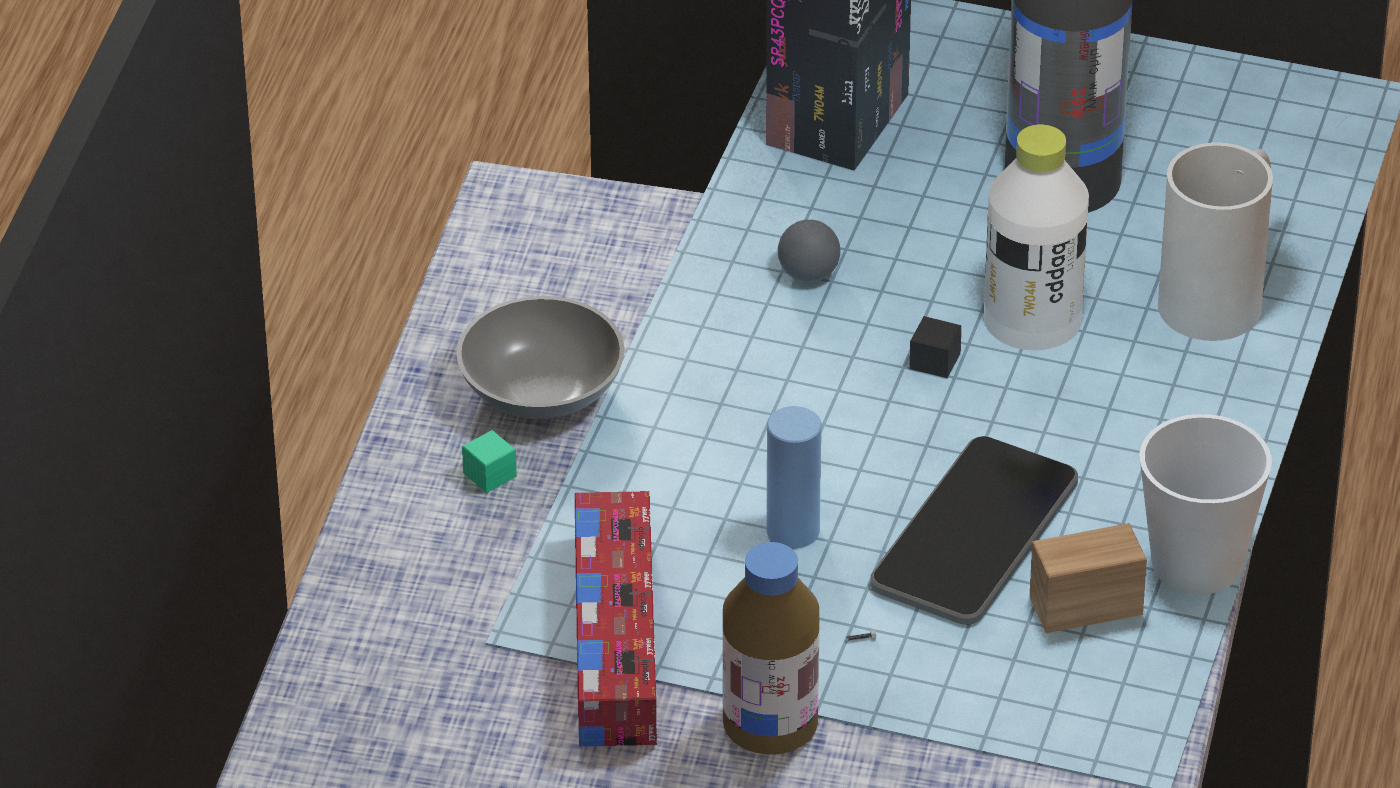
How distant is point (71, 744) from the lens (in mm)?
3265

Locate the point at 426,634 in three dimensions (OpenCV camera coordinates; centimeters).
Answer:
(-16.1, 14.2, 309.9)

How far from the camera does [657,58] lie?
3794mm

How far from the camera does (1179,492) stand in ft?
10.29

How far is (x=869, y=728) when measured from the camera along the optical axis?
3040 mm

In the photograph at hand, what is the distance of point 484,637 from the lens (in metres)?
3.10

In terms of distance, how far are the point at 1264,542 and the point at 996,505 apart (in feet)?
2.78

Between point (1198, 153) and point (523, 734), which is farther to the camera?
point (1198, 153)

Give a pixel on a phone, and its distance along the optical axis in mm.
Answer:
(974, 530), 3149 mm

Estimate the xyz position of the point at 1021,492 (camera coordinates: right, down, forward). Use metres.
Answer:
(0.194, 0.060, 3.174)

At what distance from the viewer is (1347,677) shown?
433.8 centimetres

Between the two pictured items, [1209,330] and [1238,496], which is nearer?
[1238,496]

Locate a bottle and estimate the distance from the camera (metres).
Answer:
(1036, 245), 3.226 metres

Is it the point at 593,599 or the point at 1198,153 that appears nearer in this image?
the point at 593,599

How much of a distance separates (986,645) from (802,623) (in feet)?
0.54

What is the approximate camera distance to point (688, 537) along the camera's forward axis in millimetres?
3157

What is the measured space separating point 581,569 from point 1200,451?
376 mm

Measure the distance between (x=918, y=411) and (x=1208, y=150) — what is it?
245 millimetres

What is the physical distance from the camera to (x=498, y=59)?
4.96 metres
